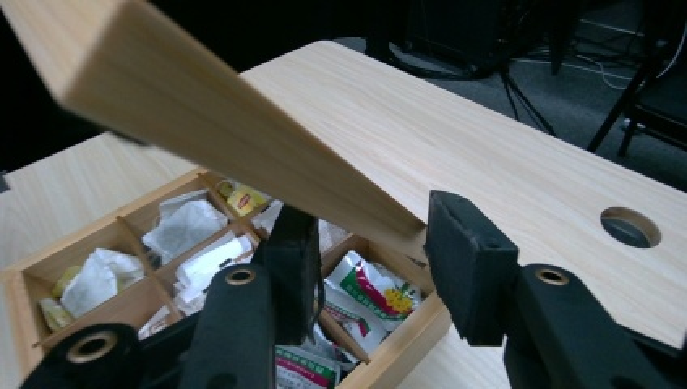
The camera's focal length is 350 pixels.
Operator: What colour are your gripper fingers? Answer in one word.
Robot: Black
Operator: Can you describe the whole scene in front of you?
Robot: My two gripper fingers are at a wooden board that slants up over an open, divided wooden box on a light table. The box's compartments hold small packets and sachets, some white, some yellow and some green and red. Behind the table there is a dark floor with cables and the legs of some furniture or stands.
Operator: Find the depth of the point at (546,54). Answer in meters. Answer in JSON.
Robot: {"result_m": 1.834}
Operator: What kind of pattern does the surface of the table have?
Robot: Pale wood grain
